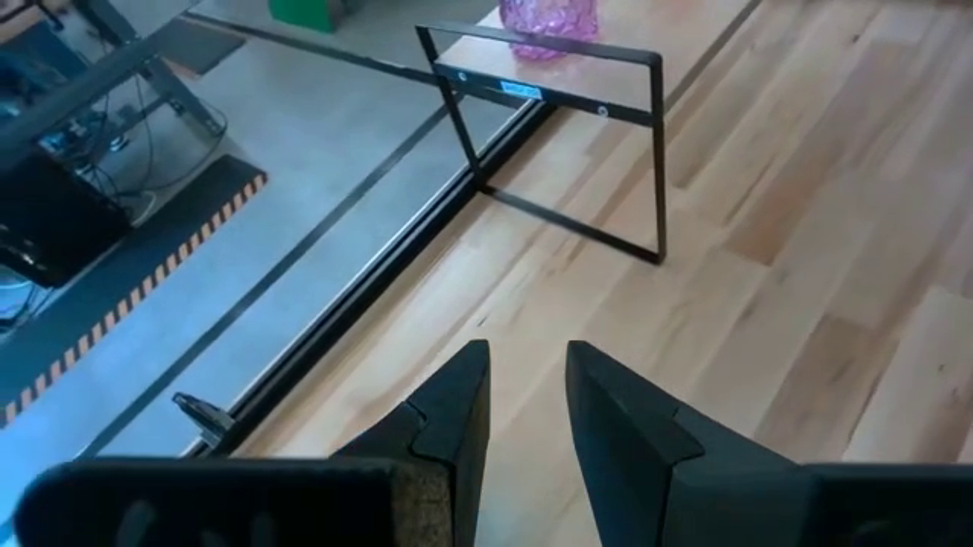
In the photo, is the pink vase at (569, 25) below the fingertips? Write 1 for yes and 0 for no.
0
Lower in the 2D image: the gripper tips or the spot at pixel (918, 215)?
the gripper tips
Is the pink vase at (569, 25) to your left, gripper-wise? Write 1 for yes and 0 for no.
0
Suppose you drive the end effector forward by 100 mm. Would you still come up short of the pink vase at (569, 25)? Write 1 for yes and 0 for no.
1
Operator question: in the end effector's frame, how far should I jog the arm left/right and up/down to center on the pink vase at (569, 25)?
44 mm right and 104 mm up
